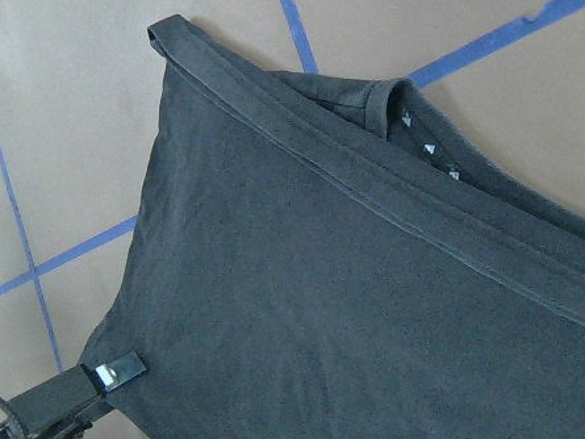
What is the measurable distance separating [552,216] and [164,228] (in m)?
0.29

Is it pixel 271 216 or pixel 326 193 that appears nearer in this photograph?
pixel 326 193

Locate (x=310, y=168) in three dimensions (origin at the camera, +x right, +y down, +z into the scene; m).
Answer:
(0.011, -0.031, 0.374)

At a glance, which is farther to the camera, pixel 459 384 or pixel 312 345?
pixel 312 345

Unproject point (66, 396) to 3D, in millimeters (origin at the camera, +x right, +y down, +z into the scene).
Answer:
(-168, 132, 455)

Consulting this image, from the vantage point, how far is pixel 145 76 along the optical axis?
47.8 centimetres

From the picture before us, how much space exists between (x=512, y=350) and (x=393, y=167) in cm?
11.5

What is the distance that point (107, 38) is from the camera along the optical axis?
1.644ft

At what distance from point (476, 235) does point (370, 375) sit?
113mm

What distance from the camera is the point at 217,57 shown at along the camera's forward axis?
1.351 feet

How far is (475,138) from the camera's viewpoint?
1.023 feet

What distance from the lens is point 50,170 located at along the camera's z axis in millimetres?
580

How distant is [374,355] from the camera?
361 millimetres

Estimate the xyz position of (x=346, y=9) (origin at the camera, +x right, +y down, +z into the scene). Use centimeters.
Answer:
(3.1, -12.0, 35.3)

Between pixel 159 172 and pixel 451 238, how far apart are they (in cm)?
24.2

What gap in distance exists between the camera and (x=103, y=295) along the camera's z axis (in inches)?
21.70

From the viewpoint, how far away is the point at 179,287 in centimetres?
47.1

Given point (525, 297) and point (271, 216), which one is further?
point (271, 216)

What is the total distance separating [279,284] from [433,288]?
0.11m

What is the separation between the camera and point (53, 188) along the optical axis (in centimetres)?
58.1

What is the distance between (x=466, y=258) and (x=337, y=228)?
3.32 inches

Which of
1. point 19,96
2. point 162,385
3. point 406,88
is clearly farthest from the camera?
point 19,96

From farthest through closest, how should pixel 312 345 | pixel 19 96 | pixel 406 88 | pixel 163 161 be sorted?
pixel 19 96 → pixel 163 161 → pixel 312 345 → pixel 406 88
